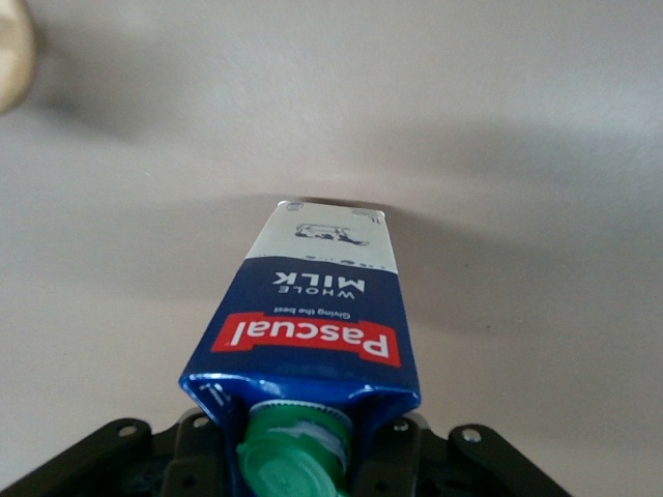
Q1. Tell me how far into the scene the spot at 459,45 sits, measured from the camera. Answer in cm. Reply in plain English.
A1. The camera sees the spot at 459,45 at a depth of 27.4 cm.

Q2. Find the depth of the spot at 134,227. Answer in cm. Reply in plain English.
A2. The spot at 134,227 is at a depth of 34.0 cm.

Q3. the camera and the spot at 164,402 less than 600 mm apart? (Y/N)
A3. Y

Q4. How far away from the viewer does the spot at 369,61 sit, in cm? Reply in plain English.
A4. The distance from the camera to the spot at 369,61 is 28.2 cm.

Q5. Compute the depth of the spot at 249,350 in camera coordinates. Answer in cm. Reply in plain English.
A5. Measured from the camera, the spot at 249,350 is 11.6 cm away.

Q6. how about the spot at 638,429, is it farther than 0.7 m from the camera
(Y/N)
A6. N

